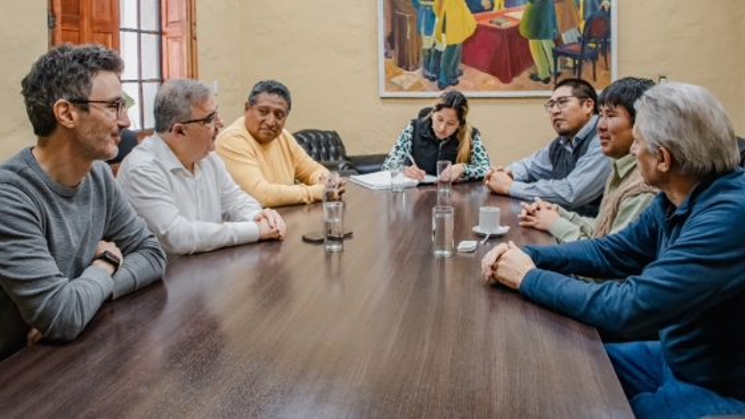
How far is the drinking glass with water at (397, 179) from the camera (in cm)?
362.3
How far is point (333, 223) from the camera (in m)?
2.34
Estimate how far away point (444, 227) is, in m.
2.23
